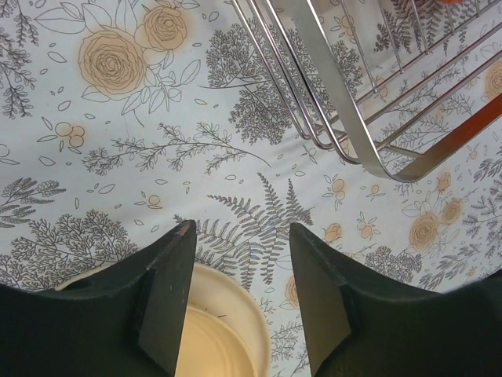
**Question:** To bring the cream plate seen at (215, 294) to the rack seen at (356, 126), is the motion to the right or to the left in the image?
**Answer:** Right.

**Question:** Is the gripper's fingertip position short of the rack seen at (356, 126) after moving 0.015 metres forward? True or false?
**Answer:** True.

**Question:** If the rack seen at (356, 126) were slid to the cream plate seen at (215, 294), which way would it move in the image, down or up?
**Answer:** Down.

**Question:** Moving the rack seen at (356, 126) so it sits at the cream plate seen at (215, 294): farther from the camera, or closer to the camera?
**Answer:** Farther.

